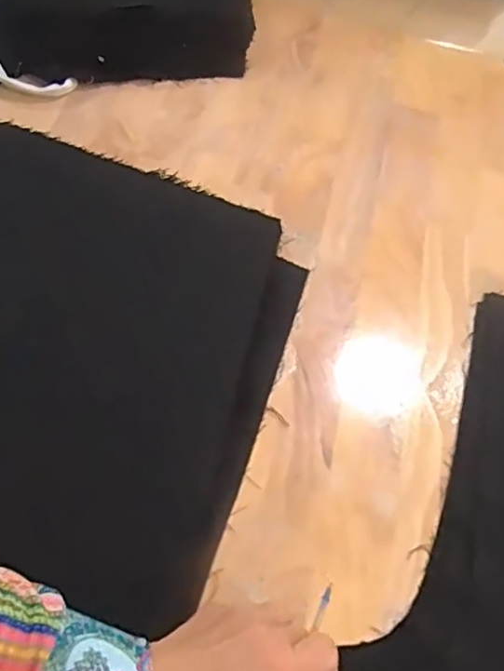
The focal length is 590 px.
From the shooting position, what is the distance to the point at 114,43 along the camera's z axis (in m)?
0.591

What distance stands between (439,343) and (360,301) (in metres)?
0.077

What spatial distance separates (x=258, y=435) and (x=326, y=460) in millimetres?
58

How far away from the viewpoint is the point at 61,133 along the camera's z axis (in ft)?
1.870

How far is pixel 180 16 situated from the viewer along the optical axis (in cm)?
62.6

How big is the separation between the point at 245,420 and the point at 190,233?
6.91 inches

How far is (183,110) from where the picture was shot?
2.014 feet

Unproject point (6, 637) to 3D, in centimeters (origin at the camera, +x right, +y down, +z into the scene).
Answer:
(-13.0, 15.5, 32.0)

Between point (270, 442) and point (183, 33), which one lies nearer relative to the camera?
point (270, 442)

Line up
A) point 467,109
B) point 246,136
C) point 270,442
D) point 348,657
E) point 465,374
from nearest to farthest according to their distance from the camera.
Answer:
point 348,657, point 270,442, point 465,374, point 246,136, point 467,109

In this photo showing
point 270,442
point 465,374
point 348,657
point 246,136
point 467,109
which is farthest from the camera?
point 467,109

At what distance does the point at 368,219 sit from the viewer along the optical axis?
0.602 m

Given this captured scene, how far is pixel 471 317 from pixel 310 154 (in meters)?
0.225

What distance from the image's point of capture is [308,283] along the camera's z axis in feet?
1.845

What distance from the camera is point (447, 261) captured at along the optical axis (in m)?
0.596

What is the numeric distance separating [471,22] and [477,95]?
134 millimetres

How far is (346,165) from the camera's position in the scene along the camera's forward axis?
62.3 centimetres

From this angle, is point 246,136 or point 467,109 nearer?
point 246,136

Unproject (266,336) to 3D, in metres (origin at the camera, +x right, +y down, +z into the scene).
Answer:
(0.011, -0.003, 0.534)

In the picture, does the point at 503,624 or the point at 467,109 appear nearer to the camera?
the point at 503,624

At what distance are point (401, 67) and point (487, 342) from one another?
355 mm

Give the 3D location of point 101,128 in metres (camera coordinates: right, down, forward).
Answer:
(-0.159, -0.219, 0.582)

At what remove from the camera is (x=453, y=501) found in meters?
0.513
